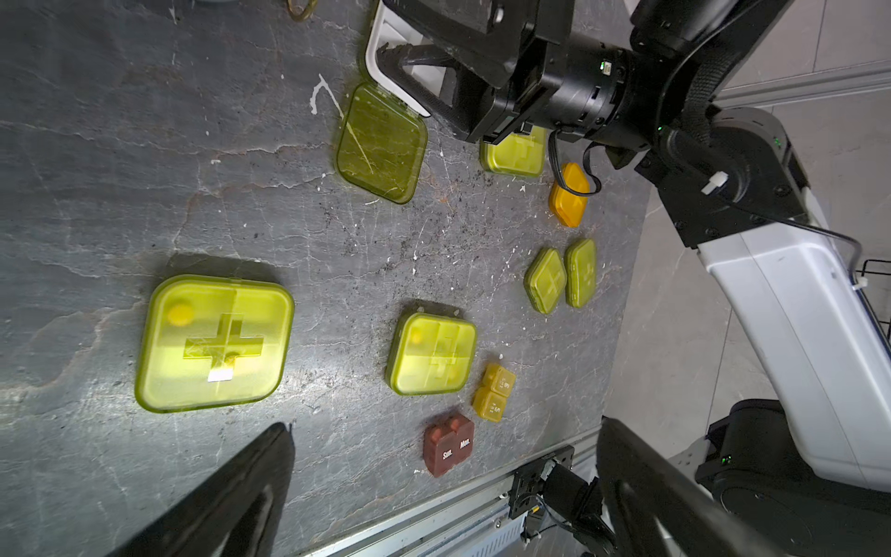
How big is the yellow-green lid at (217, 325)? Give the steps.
Real size ≈ 6.8 cm
Edge pixels: (207, 406), (223, 278)
Apparent size = √((223 − 207)² + (406 − 278)²) = 129 px
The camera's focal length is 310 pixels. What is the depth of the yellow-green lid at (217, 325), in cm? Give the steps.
Distance = focal length × real size ÷ apparent size = 310 × 6.8 ÷ 129 = 16.3 cm
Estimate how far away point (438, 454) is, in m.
0.314
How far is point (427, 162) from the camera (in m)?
0.280
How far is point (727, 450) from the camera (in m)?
0.273
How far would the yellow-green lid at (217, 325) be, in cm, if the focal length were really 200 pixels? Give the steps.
Distance = focal length × real size ÷ apparent size = 200 × 6.8 ÷ 129 = 10.5 cm
